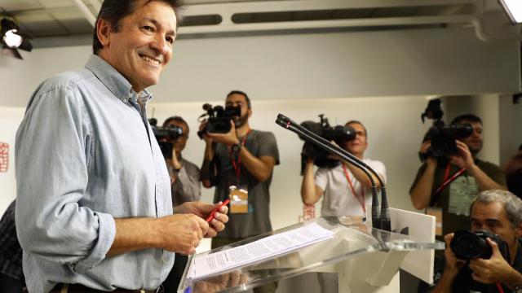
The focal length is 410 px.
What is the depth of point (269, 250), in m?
0.870
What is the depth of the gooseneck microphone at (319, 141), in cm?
102.1
